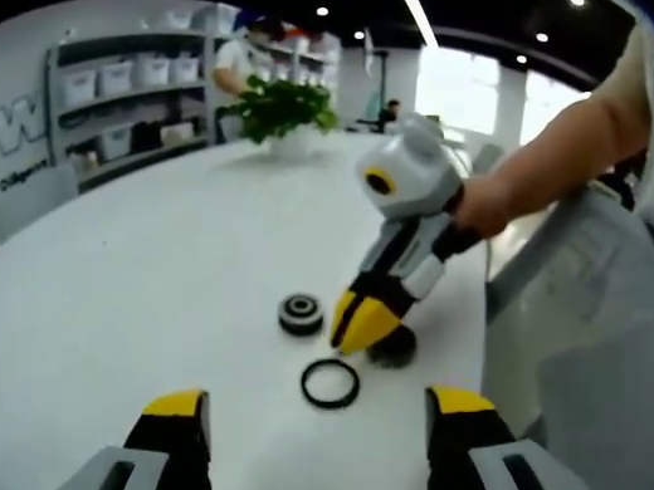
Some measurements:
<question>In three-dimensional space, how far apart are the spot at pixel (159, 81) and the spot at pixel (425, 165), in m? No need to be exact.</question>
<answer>2.3 metres</answer>
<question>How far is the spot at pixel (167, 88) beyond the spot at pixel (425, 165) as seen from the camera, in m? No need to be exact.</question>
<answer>1.4 metres</answer>
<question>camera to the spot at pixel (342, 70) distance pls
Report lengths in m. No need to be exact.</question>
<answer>4.4 metres</answer>
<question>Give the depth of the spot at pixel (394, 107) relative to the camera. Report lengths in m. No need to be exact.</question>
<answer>4.1 metres</answer>
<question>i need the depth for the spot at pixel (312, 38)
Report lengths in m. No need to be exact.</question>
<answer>3.2 metres</answer>
